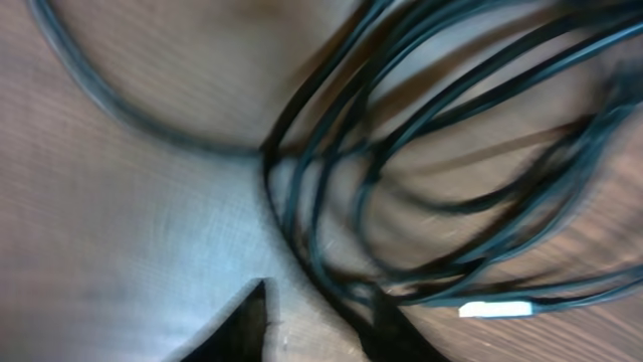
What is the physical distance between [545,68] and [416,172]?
0.202 feet

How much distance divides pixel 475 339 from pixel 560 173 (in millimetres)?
99

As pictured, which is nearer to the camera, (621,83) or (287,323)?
(621,83)

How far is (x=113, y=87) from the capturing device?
0.121 meters

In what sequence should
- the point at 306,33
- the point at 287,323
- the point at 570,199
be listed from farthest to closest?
the point at 287,323
the point at 570,199
the point at 306,33

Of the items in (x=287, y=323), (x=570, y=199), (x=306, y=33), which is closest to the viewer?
(x=306, y=33)

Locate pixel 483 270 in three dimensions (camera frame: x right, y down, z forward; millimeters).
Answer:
(79, 44, 159)

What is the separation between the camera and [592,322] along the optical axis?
175 millimetres

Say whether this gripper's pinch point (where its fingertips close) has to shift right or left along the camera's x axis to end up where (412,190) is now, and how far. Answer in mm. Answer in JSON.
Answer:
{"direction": "right", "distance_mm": 40}

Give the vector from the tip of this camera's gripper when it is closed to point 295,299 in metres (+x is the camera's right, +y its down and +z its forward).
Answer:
(-0.012, 0.025, 0.067)

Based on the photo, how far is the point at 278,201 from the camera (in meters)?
0.141

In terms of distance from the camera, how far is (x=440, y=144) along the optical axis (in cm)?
13.3

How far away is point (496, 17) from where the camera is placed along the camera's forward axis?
0.380 feet

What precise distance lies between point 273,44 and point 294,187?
5.6 cm

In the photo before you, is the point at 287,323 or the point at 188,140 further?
the point at 287,323

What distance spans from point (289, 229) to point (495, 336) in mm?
129

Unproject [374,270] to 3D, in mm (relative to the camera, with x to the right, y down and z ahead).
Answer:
(25, 43, 157)

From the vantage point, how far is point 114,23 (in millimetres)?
113

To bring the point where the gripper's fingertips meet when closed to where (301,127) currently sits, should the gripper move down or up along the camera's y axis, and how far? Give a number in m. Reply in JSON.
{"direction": "up", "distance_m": 0.055}

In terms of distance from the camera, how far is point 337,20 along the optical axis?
0.377ft

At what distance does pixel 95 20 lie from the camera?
0.112 meters

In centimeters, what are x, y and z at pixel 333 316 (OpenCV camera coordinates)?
(0.5, 6.9, 16.7)

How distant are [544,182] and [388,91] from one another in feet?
0.268

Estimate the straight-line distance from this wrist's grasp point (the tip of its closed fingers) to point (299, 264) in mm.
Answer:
60

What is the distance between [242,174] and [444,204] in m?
0.089

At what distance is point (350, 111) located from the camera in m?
0.127
